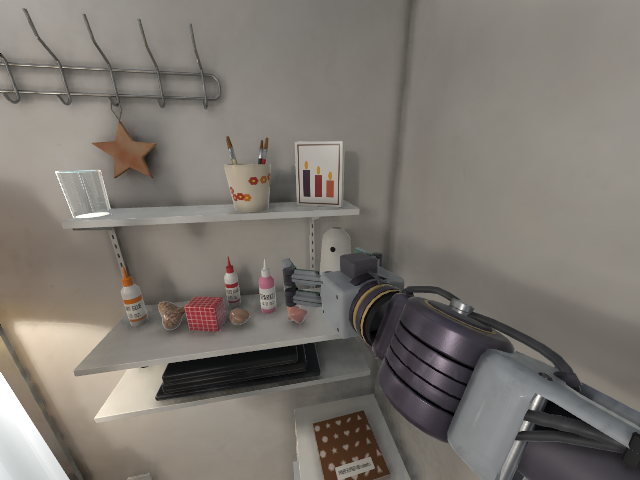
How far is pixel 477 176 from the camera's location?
45.5 cm

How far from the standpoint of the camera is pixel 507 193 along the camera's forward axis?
1.309 ft

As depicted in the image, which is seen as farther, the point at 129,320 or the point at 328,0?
the point at 129,320

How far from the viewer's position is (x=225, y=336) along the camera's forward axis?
60.0 cm

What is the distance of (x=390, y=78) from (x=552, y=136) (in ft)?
1.56

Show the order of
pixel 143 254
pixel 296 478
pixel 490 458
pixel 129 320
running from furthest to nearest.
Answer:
pixel 296 478
pixel 143 254
pixel 129 320
pixel 490 458

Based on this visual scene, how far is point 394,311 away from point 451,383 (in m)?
0.07

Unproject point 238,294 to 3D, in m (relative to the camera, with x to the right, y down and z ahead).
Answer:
(-0.247, 0.165, 0.716)

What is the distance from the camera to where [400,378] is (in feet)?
0.54

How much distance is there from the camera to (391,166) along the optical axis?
75.0cm

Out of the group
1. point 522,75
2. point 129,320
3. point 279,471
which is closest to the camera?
point 522,75

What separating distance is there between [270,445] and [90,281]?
984 millimetres

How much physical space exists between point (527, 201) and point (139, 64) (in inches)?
33.41

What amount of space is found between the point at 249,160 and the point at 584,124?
0.65 metres

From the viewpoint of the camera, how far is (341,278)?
0.27 meters

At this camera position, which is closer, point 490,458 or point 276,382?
point 490,458

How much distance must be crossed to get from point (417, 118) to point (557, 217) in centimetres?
42.3

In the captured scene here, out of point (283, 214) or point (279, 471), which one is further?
point (279, 471)

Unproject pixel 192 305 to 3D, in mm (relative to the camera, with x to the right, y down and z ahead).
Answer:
(-324, 166, 599)

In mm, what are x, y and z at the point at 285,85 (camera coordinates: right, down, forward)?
(-91, -409, 625)

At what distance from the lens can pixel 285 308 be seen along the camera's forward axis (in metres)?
0.71

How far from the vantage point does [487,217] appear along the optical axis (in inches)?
17.31

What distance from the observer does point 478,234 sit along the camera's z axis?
462 millimetres
